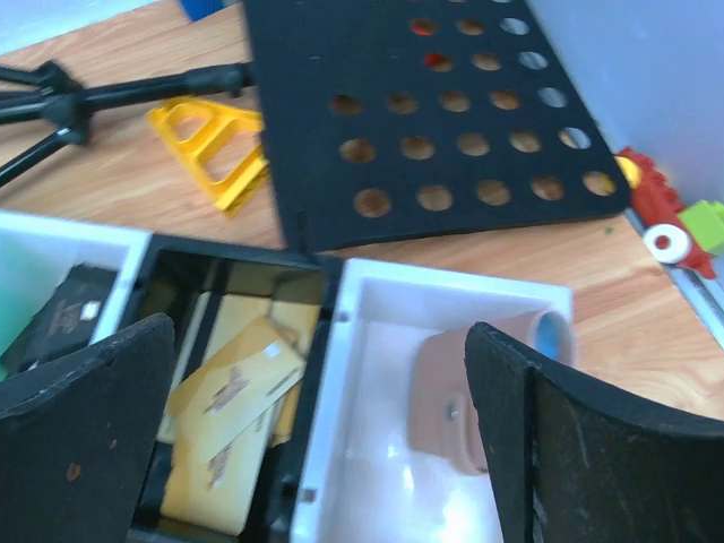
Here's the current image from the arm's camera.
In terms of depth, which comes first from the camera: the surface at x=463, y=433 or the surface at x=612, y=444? the surface at x=612, y=444
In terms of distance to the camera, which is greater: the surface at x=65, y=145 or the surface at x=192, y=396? the surface at x=65, y=145
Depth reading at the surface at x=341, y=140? 0.326 m
